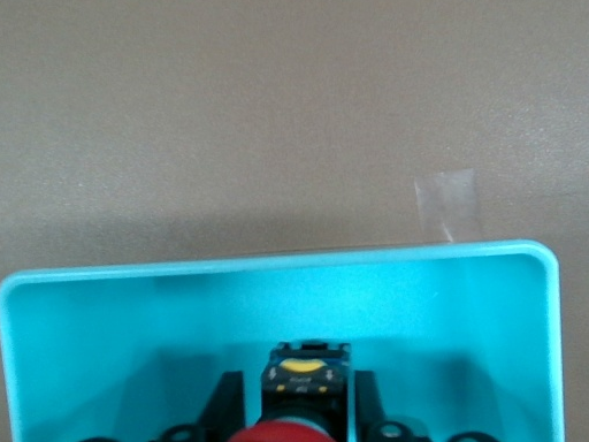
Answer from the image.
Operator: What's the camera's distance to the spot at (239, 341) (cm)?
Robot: 18.9 cm.
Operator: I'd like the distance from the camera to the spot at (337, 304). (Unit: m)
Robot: 0.183 m.
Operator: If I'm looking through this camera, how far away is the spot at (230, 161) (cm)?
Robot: 18.5 cm.
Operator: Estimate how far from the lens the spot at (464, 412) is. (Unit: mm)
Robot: 175 mm.
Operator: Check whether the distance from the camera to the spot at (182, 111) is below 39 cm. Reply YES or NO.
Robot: YES.
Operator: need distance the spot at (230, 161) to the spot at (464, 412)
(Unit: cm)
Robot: 14.0 cm.
